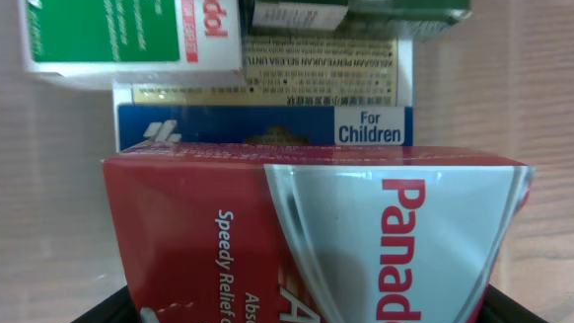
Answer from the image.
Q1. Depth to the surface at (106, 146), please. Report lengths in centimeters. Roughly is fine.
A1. 13

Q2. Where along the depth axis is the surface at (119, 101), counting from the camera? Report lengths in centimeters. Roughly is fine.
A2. 10

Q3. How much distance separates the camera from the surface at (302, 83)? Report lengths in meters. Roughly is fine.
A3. 0.11

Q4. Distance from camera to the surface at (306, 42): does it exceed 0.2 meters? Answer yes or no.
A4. No.

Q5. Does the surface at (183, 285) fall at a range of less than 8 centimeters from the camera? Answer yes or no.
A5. Yes.

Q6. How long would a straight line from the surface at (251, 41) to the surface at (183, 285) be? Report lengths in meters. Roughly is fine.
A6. 0.07

